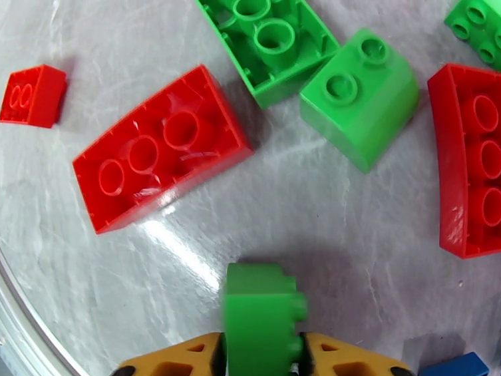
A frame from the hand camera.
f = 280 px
**If the arm carries something sideways from the green brick at (358, 102) to the green curved lego at (263, 304), which direction does it move across the picture, left or right?**
left

**For an arm entering from the right edge of the camera's view, which of the green curved lego at (263, 304) or the green brick at (358, 102) is first in line?**
the green brick

